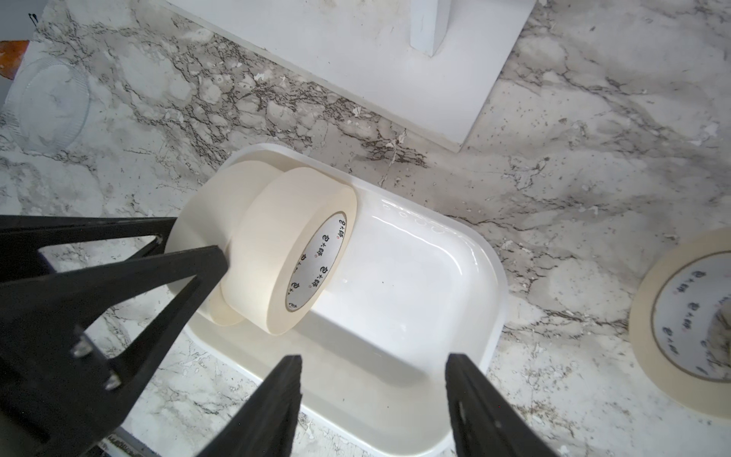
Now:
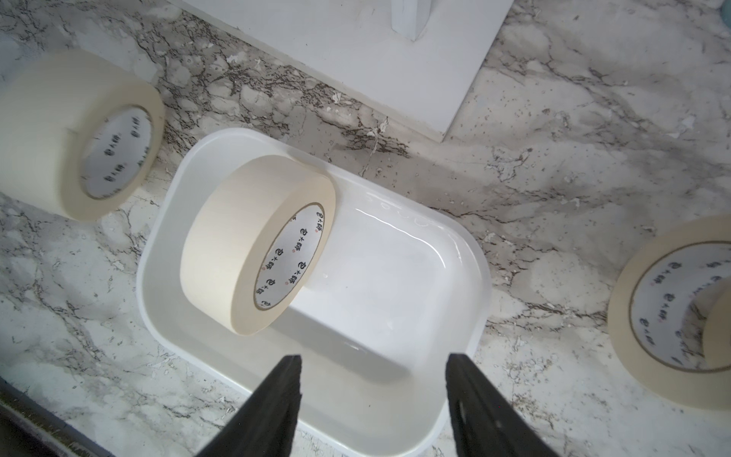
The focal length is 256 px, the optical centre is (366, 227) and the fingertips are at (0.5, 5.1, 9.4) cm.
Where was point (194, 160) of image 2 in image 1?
[227, 172]
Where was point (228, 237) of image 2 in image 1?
[267, 243]
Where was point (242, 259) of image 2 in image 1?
[280, 264]
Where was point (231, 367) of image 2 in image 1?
[259, 366]
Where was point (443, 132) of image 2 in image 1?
[460, 142]
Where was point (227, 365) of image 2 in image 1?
[255, 364]
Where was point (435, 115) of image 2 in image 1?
[452, 125]
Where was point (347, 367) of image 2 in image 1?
[365, 370]
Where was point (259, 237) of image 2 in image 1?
[295, 244]
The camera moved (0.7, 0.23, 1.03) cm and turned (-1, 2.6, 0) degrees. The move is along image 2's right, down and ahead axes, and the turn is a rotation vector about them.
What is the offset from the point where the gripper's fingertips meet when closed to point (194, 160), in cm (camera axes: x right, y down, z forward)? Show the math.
Same point in image 1: (227, 172)
Lens distortion: small
With the camera's turn undone = (227, 172) rotated by (1, -2.6, 0) degrees = (211, 166)
Disparity in x = 211 - 194 = 17 px
Pixels from centre = 211 - 366 = -155 px
Depth = (focal length × move right - pixels from centre × move ahead) / disparity = (256 × 0.7 - (-155) × 1.03) / 17 = (179.2 - (-159.65)) / 17 = 338.85 / 17 = 19.9 cm
Right of the camera ≈ -13.4 cm
Down from the camera ≈ -4.8 cm
Offset = (right, down, depth) - fingertips = (-13.4, -4.8, 19.9) - (0.5, 5.1, 9.4) = (-13.9, -9.9, 10.5) cm
Between the fingers? no
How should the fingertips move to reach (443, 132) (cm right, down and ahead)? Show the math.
Same point in image 1: (460, 142)
Lens distortion: small
With the camera's turn undone = (460, 142) rotated by (1, -2.6, 0) degrees = (448, 138)
Disparity in y = 138 - 132 = 6 px, too small to triangulate
Depth by eye ≈ 22.2 cm
Right of the camera ≈ 6.7 cm
Down from the camera ≈ -7.7 cm
Offset = (right, down, depth) - fingertips = (6.7, -7.7, 22.2) - (0.5, 5.1, 9.4) = (6.2, -12.8, 12.8) cm
Between the fingers? no
